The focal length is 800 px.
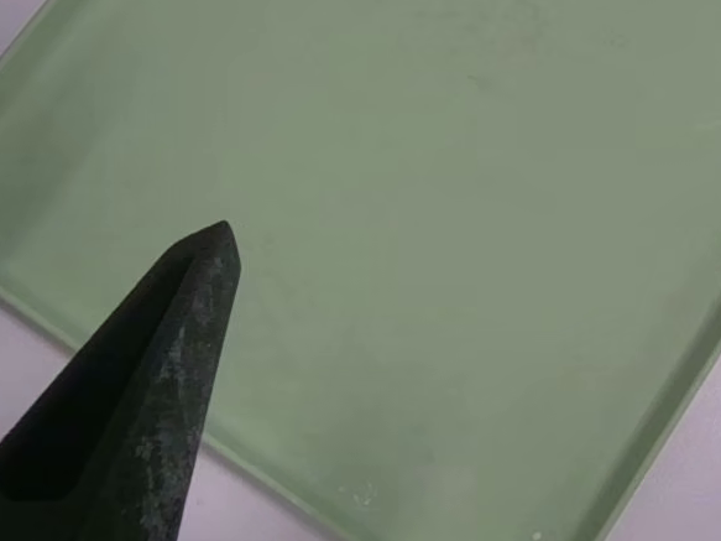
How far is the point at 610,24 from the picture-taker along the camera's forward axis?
0.957 feet

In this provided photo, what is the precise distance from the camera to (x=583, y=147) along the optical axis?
0.936ft

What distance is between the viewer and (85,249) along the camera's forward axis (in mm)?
302

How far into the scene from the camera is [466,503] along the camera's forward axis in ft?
0.89

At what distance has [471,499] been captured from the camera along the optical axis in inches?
10.69

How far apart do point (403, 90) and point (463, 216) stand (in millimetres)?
52

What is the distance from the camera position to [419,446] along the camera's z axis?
0.28 metres

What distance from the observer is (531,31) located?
29.5 centimetres

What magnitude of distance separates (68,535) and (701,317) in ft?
0.81

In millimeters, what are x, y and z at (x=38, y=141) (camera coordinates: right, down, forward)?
(-115, -47, 310)

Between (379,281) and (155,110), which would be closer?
(379,281)

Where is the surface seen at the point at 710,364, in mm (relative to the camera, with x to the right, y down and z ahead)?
(122, 33, 264)

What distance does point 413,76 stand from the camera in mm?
298

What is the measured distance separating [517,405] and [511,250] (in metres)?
0.06

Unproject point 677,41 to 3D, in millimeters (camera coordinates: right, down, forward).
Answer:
(119, -86, 287)

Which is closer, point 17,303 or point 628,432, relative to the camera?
point 628,432

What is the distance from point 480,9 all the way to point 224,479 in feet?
0.64

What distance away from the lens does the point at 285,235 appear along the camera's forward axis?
11.58 inches

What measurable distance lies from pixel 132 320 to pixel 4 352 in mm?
224

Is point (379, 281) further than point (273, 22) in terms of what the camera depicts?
No

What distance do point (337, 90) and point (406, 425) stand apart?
0.12 metres
